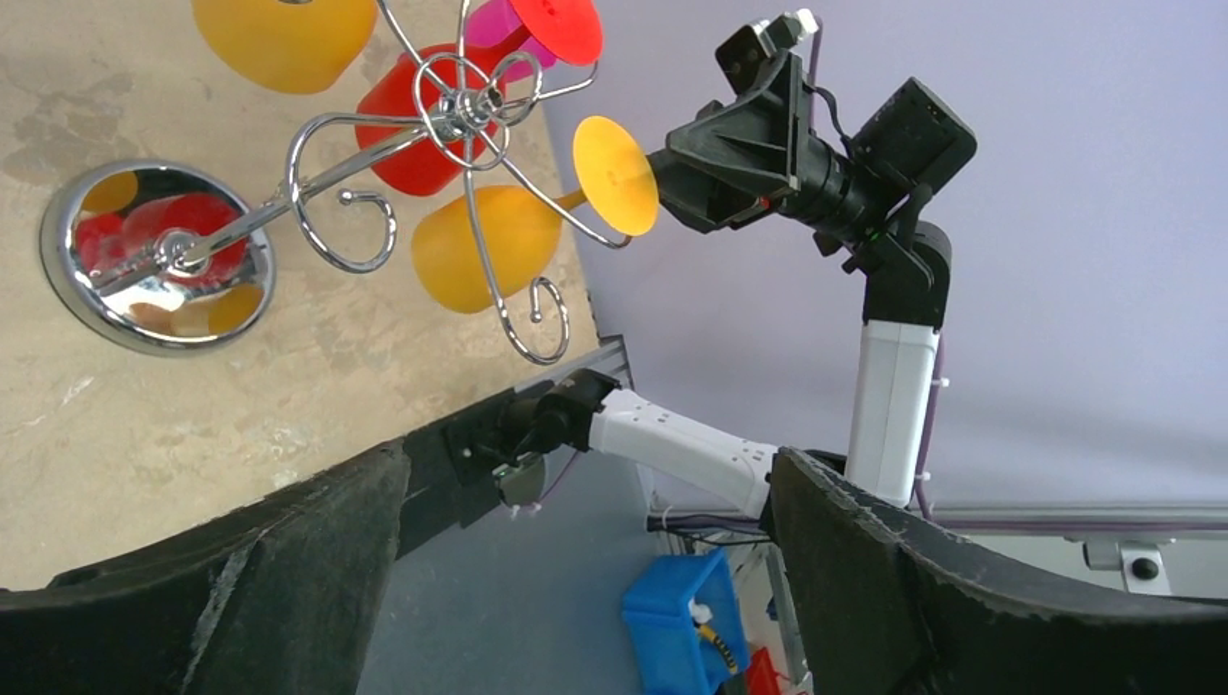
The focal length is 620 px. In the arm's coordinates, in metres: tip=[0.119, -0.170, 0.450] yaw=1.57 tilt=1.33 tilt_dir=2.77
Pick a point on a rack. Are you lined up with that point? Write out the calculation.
Rack: at (168, 290)
Going straight down, the gripper lands at: (9, 503)
Error right in the image ~ 0.047 m
Error up in the image ~ 0.152 m
Image right, in the arm's axes = (cos(yaw), sin(yaw)) = (cos(1.57), sin(1.57)) = (0.001, 1.000)
Image up, in the arm's axes = (-sin(yaw), cos(yaw)) = (-1.000, 0.001)
Move = error right * image right + error up * image up = 0.047 * (0.001, 1.000) + 0.152 * (-1.000, 0.001) = (-0.152, 0.047) m
Target = tip + move = (0.119, -0.170) + (-0.152, 0.047) = (-0.033, -0.123) m
Distance to move = sqrt((-0.152)**2 + 0.047**2) = 0.159 m
Lined up (within 0.02 m)? 0.159 >= 0.02, so no
